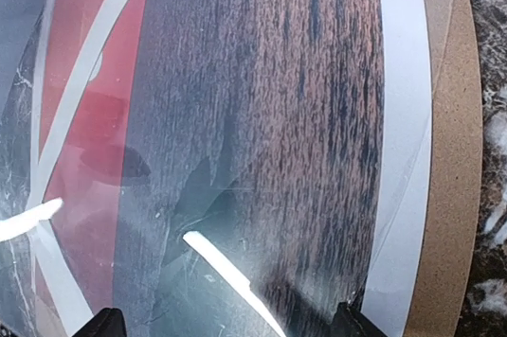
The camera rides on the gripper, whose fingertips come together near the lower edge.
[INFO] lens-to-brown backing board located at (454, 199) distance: 8 centimeters.
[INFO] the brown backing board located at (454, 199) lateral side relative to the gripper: Right.
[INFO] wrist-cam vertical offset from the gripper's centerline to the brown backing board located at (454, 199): 4 centimeters up.
